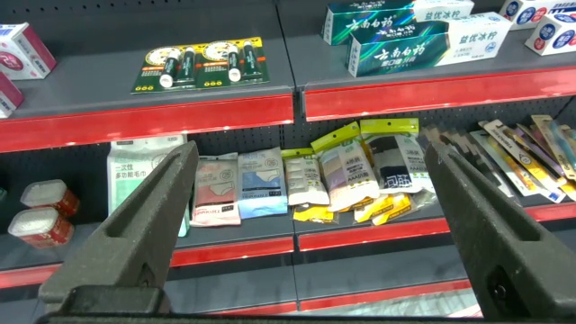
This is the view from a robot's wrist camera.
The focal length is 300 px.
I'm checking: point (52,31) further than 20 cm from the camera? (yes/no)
yes
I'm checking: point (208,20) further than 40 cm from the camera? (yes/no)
yes
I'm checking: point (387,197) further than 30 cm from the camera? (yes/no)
yes
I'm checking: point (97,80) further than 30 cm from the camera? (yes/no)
yes
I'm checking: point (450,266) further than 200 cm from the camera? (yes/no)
no
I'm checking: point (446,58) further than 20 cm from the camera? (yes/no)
yes
